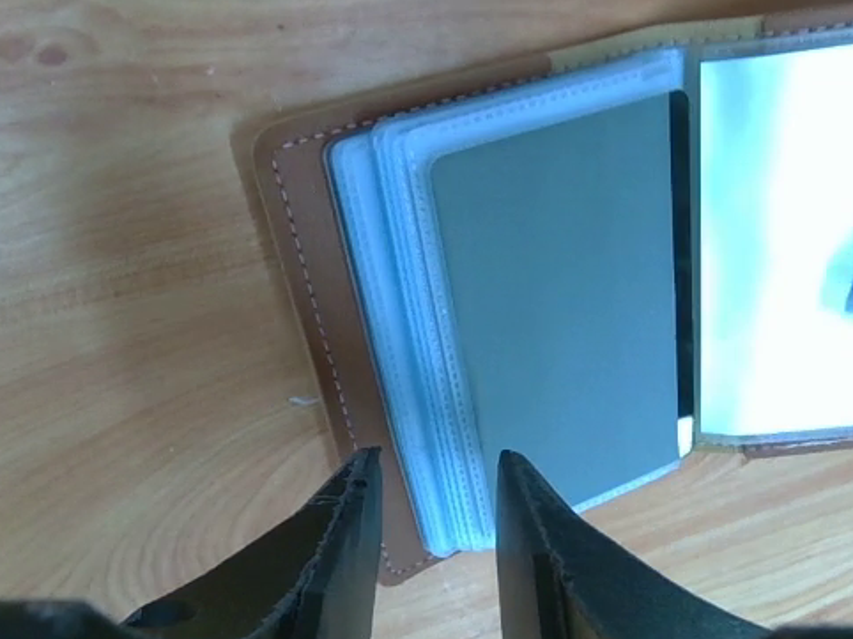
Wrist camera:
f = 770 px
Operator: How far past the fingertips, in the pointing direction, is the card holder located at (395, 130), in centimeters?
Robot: ~3.3 centimeters
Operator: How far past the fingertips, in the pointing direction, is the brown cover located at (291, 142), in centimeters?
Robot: ~3.5 centimeters
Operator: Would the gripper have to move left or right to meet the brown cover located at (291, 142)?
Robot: left
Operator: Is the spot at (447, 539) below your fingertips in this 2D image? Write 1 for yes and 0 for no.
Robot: 1
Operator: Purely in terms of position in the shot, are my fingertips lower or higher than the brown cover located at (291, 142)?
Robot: lower
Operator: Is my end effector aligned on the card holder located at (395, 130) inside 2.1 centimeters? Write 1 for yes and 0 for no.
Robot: 0
